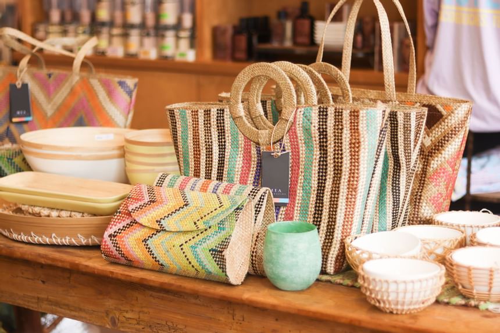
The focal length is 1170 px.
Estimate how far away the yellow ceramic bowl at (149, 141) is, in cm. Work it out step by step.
Edge pixels: (124, 141), (173, 141)
Real span ≈ 9.3 cm
Span in pixels = 173 - 124 = 49 px
Distance from the camera = focal length × real span / span in pixels = 1170 × 9.3 / 49 = 222.1 cm
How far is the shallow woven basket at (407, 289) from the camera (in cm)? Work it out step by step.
Edge pixels: (358, 277), (445, 282)
Real span ≈ 13.1 cm
Span in pixels = √((445 - 358)² + (282 - 277)²) = 87 px
Distance from the camera = focal length × real span / span in pixels = 1170 × 13.1 / 87 = 176.2 cm
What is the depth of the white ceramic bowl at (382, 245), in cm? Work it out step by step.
Edge pixels: (351, 241), (422, 245)
Real span ≈ 11.5 cm
Span in pixels = √((422 - 351)² + (245 - 241)²) = 71 px
Distance from the camera = focal length × real span / span in pixels = 1170 × 11.5 / 71 = 189.5 cm
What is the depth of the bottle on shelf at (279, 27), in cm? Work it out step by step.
Edge pixels: (280, 9), (276, 44)
Real span ≈ 12.6 cm
Span in pixels = √((280 - 276)² + (44 - 9)²) = 35 px
Distance from the camera = focal length × real span / span in pixels = 1170 × 12.6 / 35 = 421.2 cm
